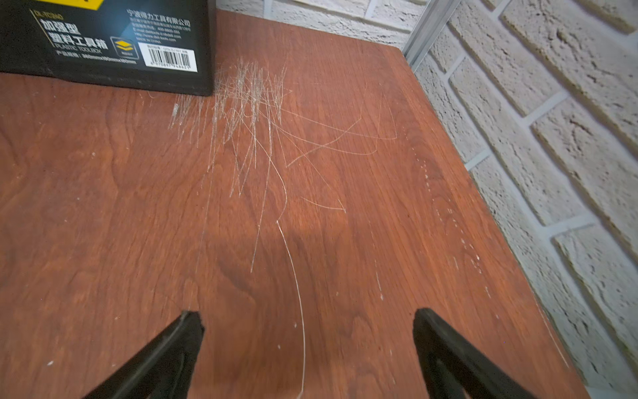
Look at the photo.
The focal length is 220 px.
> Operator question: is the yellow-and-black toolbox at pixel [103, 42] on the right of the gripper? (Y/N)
N
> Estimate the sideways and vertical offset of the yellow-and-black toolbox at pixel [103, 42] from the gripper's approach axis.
Shift 0.173 m left and 0.113 m up.
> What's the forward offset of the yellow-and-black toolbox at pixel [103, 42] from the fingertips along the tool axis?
I'd say 0.153 m.
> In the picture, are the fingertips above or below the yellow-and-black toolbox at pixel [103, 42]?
The fingertips appear below the yellow-and-black toolbox at pixel [103, 42] in the picture.
